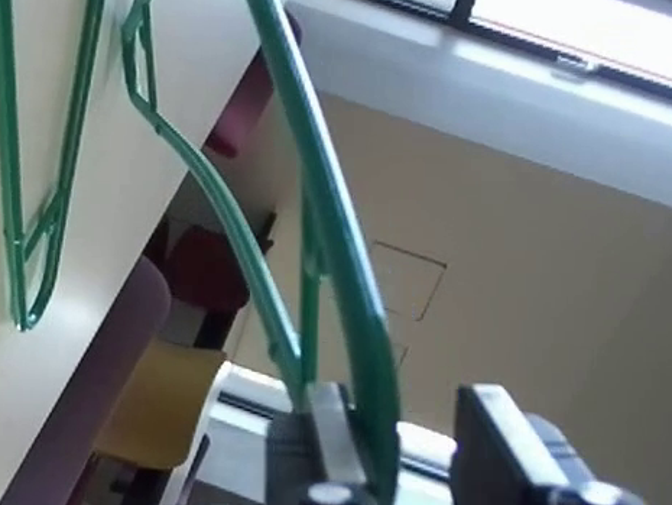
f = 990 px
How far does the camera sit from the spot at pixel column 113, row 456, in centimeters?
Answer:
217.8 cm
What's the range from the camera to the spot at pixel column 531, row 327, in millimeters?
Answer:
3283 mm
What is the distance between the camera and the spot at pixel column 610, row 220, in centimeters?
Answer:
306.0 cm
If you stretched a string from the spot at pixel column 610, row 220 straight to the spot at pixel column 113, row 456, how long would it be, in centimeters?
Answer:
166.6 cm
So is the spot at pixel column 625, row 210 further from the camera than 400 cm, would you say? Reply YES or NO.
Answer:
NO
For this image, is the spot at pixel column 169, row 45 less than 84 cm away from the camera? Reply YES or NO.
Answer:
YES
